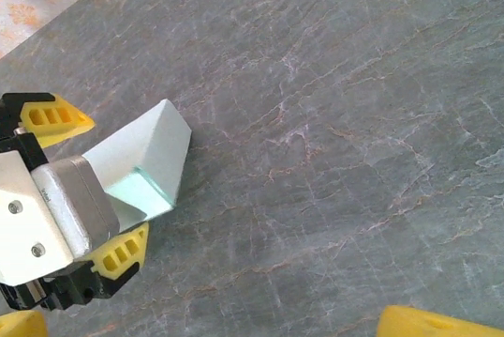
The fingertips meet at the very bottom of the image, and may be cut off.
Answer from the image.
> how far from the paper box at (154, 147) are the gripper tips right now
19.8 centimetres.
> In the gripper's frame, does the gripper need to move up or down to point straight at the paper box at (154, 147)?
Down.
